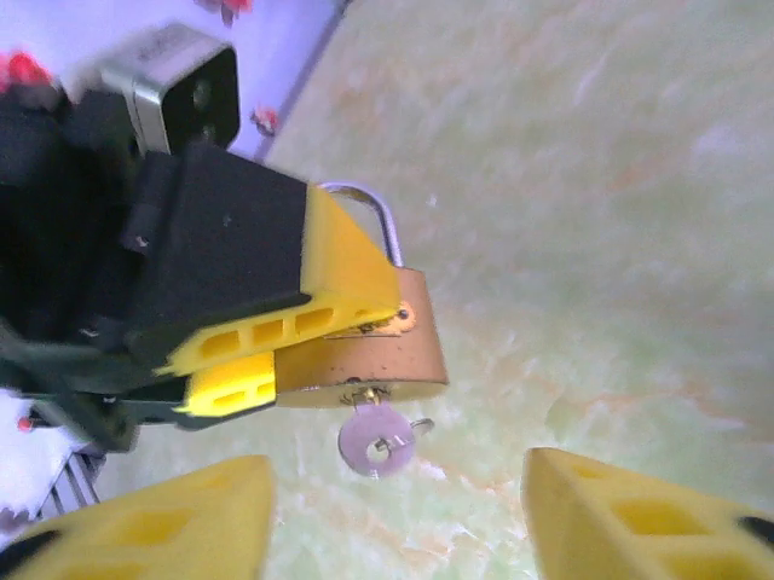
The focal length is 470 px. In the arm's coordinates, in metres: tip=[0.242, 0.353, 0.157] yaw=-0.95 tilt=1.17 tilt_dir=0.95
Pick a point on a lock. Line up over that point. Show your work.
Lock: pixel (367, 367)
Where the gripper would land: (624, 546)
Gap right in the picture ≈ -0.017 m
Gap up in the picture ≈ 0.032 m
Picture right, in the arm's axes = (cos(yaw), sin(yaw)) = (cos(-0.95), sin(-0.95)) = (0.582, -0.813)
Picture up, in the arm's axes = (-sin(yaw), cos(yaw)) = (0.813, 0.582)
Move = gap right × picture right + gap up × picture up = -0.017 × (0.582, -0.813) + 0.032 × (0.813, 0.582) = (0.016, 0.032) m
New position = tip + move = (0.242, 0.353) + (0.016, 0.032) = (0.258, 0.385) m
Distance to move = √(0.016² + 0.032²) = 0.036 m
Lined up already (within 0.02 m)? 0.036 ≥ 0.02, so no
